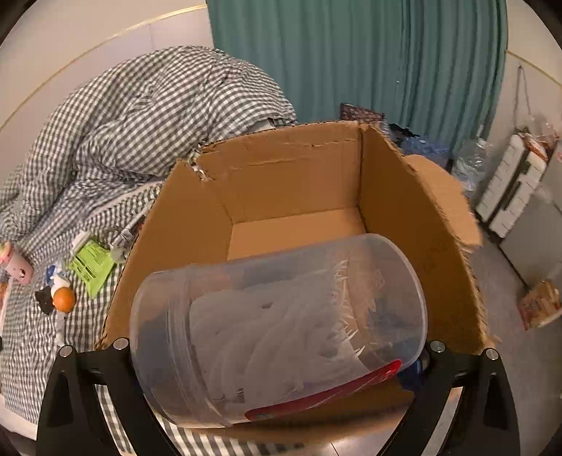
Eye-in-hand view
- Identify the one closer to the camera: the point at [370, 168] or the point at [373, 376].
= point at [373, 376]
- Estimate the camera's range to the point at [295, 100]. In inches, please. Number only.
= 59.6
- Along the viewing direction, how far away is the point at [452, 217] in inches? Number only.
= 5.3
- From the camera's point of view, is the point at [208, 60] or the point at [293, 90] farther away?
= point at [293, 90]
